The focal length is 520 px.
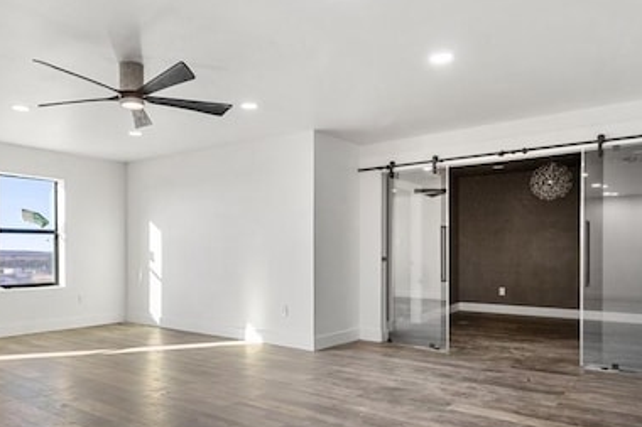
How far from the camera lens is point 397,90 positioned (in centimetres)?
474

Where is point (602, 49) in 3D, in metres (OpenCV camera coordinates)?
(1.91, -1.11, 3.96)

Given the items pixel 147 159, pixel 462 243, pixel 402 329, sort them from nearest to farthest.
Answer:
1. pixel 402 329
2. pixel 147 159
3. pixel 462 243

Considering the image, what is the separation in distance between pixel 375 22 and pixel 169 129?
3.34m

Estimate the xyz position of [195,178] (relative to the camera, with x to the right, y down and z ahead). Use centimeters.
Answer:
(-181, -49, 729)

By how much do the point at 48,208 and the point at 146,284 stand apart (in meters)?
1.82

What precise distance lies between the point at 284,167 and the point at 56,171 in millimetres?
3473

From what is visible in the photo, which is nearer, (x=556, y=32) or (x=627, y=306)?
(x=556, y=32)

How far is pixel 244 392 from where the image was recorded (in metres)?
4.10

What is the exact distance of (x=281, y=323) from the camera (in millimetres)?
6289

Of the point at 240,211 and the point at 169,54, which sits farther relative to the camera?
the point at 240,211

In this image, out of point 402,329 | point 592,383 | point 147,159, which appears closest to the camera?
point 592,383

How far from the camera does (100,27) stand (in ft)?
10.6

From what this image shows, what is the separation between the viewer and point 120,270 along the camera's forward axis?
318 inches

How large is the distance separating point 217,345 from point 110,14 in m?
4.20

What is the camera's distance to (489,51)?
12.8 ft

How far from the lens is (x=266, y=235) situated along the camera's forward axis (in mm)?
6508

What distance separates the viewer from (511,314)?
30.1 ft

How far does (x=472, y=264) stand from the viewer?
9725mm

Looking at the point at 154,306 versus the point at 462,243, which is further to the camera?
the point at 462,243

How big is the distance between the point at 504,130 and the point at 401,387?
3.11 metres

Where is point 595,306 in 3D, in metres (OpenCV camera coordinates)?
(2.81, 0.99, 5.63)

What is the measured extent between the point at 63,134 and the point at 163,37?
342cm
